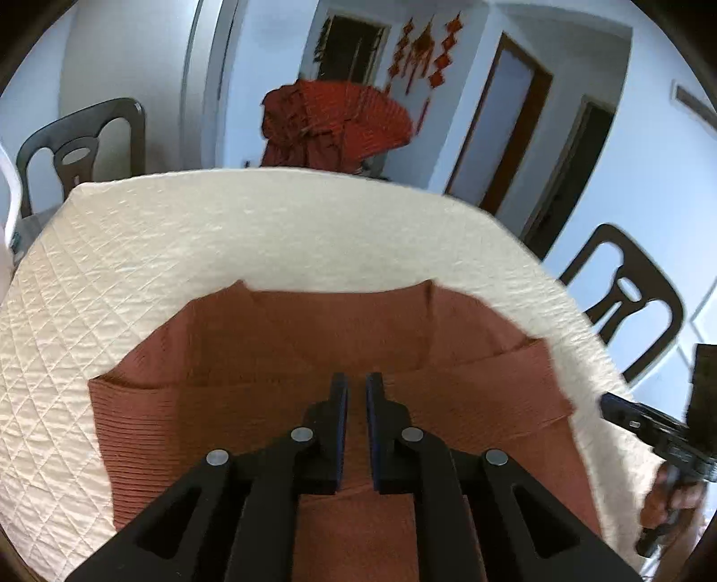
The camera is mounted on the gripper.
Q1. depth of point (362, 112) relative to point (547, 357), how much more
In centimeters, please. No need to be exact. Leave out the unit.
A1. 43

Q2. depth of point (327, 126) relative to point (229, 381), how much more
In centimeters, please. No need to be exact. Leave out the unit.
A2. 51

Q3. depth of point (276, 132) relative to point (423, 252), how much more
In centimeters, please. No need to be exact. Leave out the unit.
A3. 34

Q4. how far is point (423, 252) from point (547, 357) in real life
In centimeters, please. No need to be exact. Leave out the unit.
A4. 20

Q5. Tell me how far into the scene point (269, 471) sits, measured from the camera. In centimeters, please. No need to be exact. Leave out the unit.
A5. 6

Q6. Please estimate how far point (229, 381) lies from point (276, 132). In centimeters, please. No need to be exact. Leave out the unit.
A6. 79

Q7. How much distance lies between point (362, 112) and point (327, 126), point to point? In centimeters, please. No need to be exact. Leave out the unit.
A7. 12

